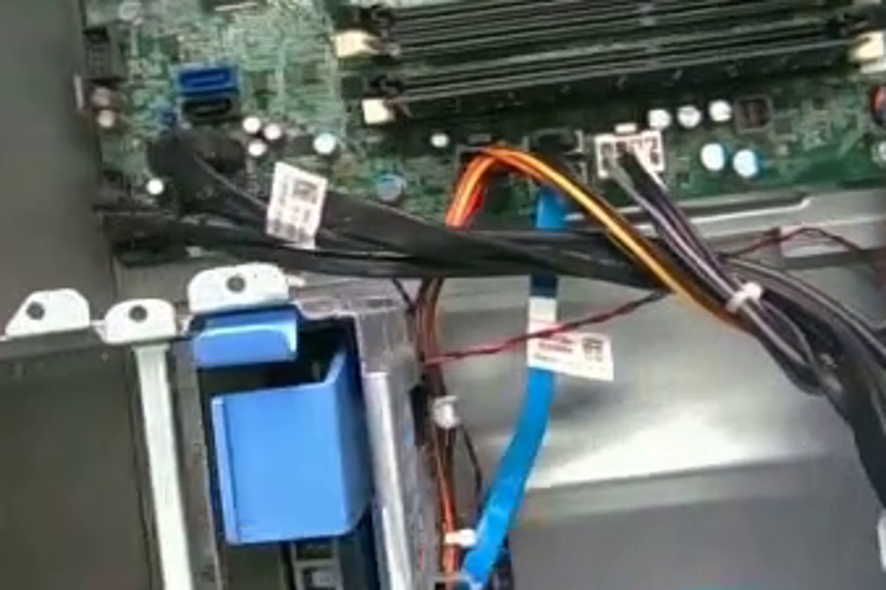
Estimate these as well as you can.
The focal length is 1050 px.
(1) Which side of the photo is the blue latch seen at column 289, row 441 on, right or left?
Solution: left
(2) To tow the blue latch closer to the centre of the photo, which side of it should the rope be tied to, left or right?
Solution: right
